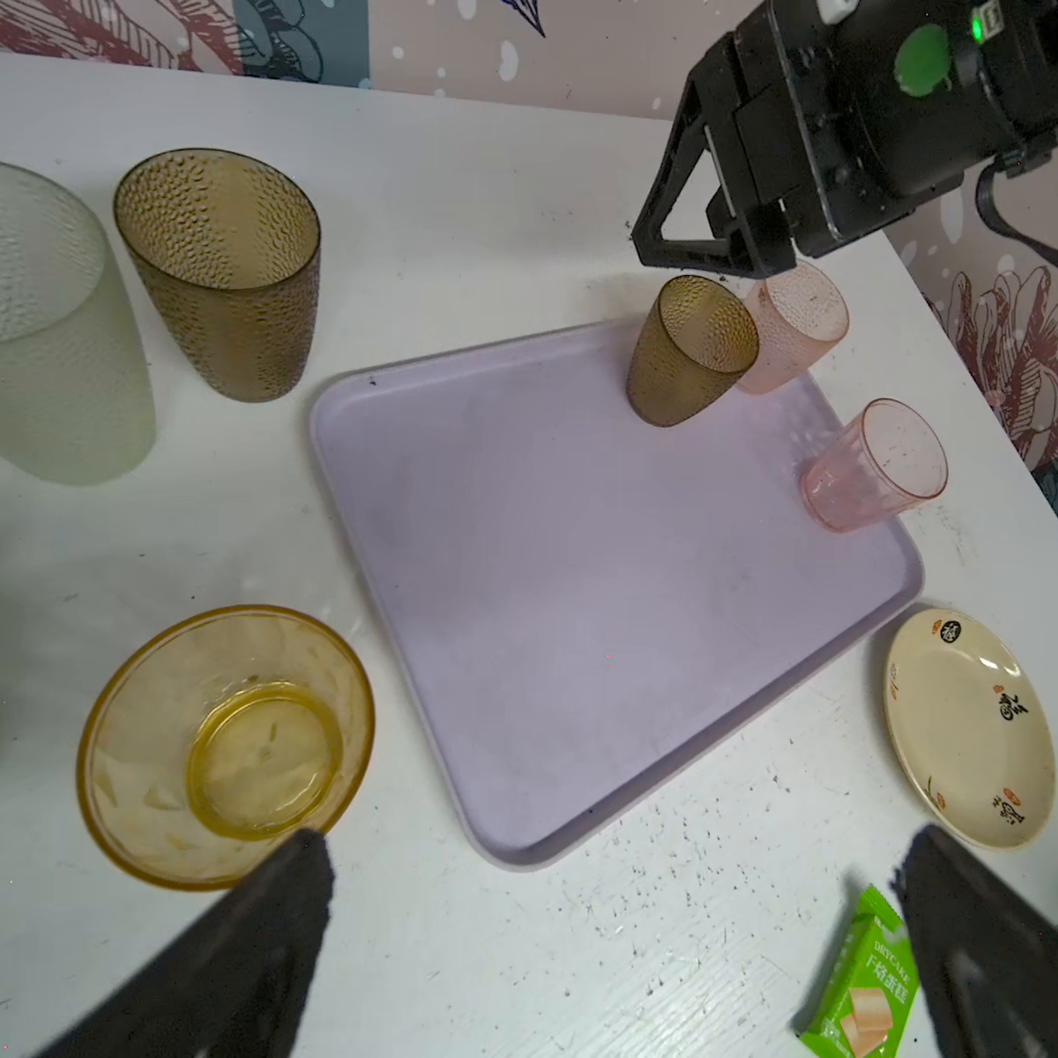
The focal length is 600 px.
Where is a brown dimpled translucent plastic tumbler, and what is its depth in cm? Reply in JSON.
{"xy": [215, 218], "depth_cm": 29.5}
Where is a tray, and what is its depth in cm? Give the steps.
Location: (609, 582)
Edges: (546, 334), (713, 744)
Span in the image = sqrt((713 - 546)^2 + (744 - 334)^2) = 443 px
Physical span: about 27.4 cm
Distance = focal length * physical span / span in the image = 600 * 27.4 / 443 = 37.1 cm
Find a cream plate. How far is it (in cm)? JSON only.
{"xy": [967, 721], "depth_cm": 43.2}
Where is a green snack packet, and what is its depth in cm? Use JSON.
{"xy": [861, 1008], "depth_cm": 31.2}
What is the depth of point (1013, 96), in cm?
15.6
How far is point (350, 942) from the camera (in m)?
0.257
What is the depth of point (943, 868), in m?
0.085
